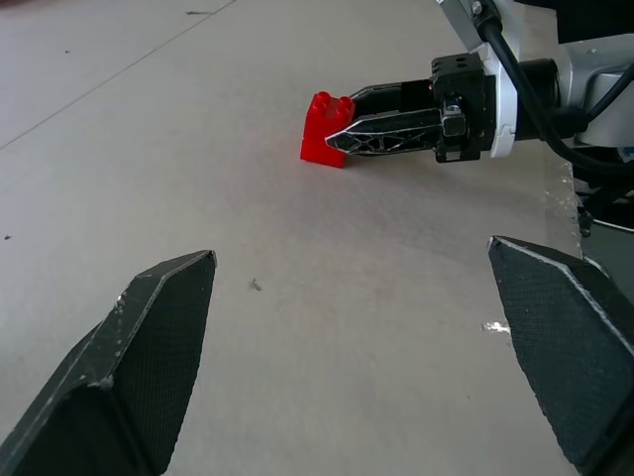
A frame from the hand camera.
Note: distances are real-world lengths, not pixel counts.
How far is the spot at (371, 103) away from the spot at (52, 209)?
~21.2 cm

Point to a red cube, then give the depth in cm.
(323, 130), 26.6 cm

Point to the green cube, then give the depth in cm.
not in this picture

